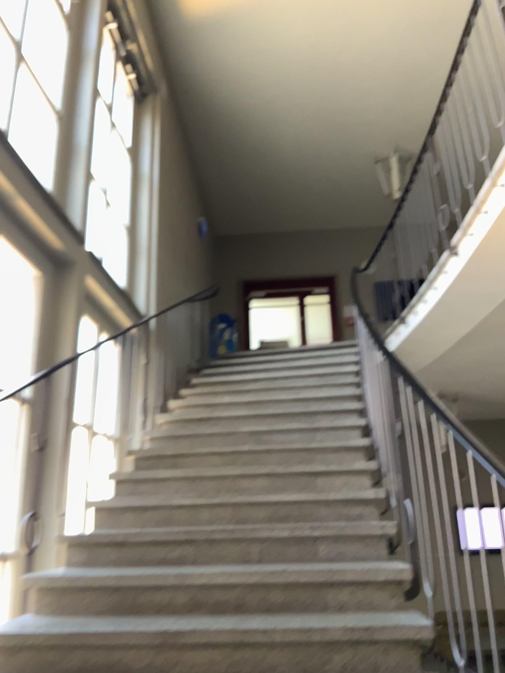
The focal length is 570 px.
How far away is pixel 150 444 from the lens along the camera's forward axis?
3.90 metres

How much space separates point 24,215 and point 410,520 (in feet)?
8.47

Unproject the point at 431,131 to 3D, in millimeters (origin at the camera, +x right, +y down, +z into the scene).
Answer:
(1325, -1458, 4184)

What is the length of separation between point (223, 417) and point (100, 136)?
2405mm

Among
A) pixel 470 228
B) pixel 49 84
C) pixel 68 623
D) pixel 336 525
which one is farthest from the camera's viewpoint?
pixel 49 84

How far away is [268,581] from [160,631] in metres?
0.46

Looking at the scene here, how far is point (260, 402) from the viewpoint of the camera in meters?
4.63

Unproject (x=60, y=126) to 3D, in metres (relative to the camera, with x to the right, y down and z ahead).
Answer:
(-1.35, -1.44, 4.03)

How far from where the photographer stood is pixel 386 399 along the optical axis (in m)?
2.76

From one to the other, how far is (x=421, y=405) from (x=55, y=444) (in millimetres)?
2309

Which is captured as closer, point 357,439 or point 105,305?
point 357,439

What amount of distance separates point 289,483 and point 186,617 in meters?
1.08

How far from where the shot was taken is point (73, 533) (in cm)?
296

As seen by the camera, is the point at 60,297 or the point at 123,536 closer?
the point at 123,536

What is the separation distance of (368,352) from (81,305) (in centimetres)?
240

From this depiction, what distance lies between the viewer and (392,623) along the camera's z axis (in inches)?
78.5

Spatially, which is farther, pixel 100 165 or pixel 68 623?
pixel 100 165

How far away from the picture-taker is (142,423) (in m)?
4.27

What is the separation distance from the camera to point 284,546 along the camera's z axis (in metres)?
2.72

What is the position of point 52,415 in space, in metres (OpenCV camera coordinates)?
(-1.22, 0.53, 3.48)

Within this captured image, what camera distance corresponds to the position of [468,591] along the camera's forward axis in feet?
4.94

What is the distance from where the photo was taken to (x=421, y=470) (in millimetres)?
2062

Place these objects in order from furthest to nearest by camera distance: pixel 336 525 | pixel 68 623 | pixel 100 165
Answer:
pixel 100 165 → pixel 336 525 → pixel 68 623
